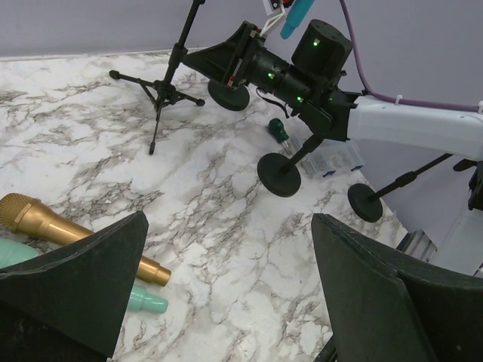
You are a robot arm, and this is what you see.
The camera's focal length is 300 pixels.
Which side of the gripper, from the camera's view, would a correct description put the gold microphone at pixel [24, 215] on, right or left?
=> left
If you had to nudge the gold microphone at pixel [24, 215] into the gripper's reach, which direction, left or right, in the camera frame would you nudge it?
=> right
